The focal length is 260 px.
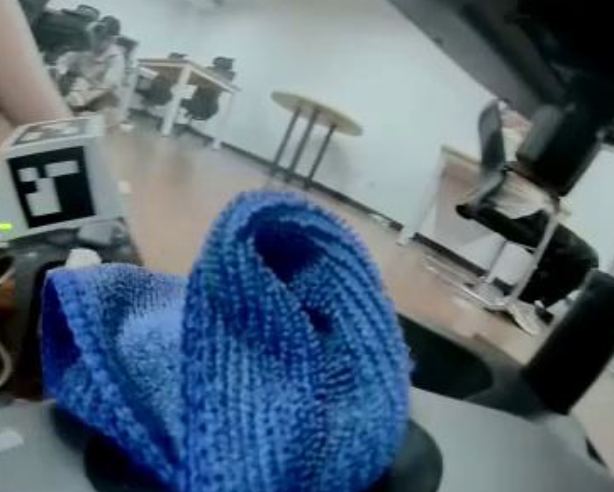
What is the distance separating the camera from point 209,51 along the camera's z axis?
9.487 feet

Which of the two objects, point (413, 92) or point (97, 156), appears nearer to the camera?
point (97, 156)

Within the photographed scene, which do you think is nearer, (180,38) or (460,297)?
(460,297)

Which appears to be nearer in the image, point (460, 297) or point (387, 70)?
point (460, 297)

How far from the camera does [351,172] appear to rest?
2594mm

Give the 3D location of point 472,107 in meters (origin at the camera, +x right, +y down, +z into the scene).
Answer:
(1.713, -1.365, 2.215)

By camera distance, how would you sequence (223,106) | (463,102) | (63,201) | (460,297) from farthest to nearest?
(223,106) > (463,102) > (460,297) > (63,201)

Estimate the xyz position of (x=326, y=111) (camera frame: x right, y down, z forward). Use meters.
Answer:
(0.199, -1.214, 2.156)

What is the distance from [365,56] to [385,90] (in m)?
0.471

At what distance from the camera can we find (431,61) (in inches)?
88.17

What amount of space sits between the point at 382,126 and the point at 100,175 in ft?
9.130

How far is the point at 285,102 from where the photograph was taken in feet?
7.757

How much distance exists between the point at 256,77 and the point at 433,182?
2.406 meters

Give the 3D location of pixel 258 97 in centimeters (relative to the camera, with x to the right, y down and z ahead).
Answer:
(-54.5, -179.1, 276.4)

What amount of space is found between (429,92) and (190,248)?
9.335ft

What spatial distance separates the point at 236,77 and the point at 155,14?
1.899 meters

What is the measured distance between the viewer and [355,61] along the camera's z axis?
2.445m

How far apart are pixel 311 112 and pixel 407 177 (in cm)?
115.1

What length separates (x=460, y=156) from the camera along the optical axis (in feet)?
5.021

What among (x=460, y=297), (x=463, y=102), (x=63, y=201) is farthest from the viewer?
(x=463, y=102)

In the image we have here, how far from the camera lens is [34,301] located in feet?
0.455

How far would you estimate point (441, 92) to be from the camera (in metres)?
2.270

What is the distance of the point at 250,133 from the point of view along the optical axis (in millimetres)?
2838
